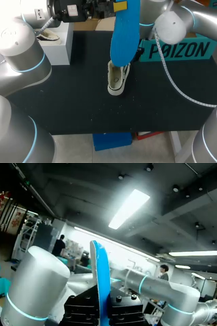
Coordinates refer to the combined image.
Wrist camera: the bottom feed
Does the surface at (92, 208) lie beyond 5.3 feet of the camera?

Yes.

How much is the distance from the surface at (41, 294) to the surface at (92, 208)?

Around 12.0 feet, point to point.

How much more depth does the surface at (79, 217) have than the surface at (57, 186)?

Around 5.2 feet, I think.

